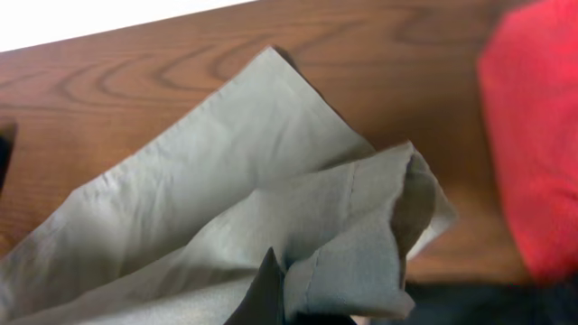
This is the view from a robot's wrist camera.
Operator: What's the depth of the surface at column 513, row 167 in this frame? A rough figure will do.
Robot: 25 centimetres
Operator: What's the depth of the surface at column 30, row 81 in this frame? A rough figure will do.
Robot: 49 centimetres
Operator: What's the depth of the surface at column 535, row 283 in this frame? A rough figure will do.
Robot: 23 centimetres
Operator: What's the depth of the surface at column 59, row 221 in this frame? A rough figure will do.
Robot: 39 centimetres
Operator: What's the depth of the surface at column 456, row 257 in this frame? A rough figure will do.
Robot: 25 centimetres
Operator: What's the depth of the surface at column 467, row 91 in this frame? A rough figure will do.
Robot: 29 centimetres
